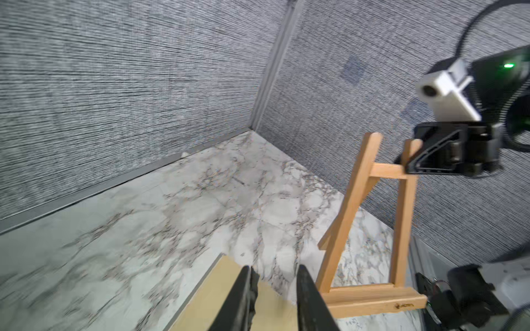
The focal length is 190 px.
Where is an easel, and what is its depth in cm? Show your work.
Pixel: (357, 300)
Edges: (366, 133), (371, 313)
Apparent span = sqrt((371 - 366)**2 + (313 - 133)**2) = 180 px
True span ~ 22.7 cm
Depth = focal length * true span / apparent span = 190 * 22.7 / 180 = 24.0 cm
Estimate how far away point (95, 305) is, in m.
0.242
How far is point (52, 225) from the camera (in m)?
0.282
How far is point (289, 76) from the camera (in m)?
0.695
